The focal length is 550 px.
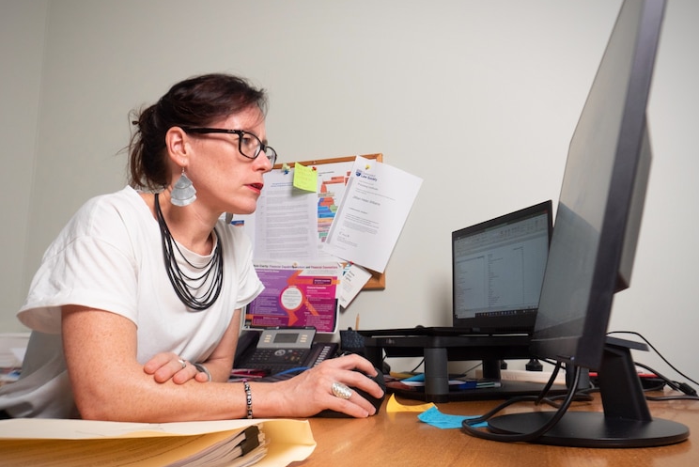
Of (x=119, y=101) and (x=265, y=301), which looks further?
(x=119, y=101)

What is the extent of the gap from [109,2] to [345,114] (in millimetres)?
1236

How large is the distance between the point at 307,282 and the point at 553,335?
4.13 feet

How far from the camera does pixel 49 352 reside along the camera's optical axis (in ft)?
3.62

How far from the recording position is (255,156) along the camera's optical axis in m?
1.24

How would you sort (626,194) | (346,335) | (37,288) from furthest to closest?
(346,335)
(37,288)
(626,194)

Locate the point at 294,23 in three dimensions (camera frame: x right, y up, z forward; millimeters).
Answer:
(-205, 782, 2067)

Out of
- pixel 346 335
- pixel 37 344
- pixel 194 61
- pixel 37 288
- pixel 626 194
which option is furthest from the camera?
pixel 194 61

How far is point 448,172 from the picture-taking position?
1.81 m

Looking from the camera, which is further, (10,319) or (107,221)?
(10,319)

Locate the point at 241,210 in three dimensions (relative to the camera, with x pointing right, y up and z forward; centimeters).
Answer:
(-24, 5, 125)

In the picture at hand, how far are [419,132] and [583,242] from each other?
1.34 m

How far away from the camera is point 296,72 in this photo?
2.03 metres

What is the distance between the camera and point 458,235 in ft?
5.39

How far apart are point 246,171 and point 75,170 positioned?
140 cm

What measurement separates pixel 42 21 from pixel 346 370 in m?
2.32

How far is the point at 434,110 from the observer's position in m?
1.85

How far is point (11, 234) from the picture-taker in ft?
7.33

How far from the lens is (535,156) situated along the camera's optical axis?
1.73m

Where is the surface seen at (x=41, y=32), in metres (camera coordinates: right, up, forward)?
(-1.35, 0.88, 2.42)

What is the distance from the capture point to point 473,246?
1564 millimetres

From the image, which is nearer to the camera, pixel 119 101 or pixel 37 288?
pixel 37 288

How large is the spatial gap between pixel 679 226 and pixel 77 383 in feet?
5.19
